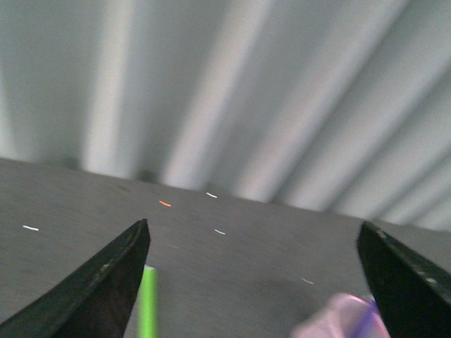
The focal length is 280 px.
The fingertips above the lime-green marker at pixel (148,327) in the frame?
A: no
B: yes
B
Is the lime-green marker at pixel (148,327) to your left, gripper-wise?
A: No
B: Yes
B
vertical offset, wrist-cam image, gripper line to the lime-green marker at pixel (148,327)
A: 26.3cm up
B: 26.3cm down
B
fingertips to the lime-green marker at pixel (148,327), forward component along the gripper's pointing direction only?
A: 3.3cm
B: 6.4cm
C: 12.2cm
C
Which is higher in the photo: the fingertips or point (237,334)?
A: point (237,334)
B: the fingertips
B
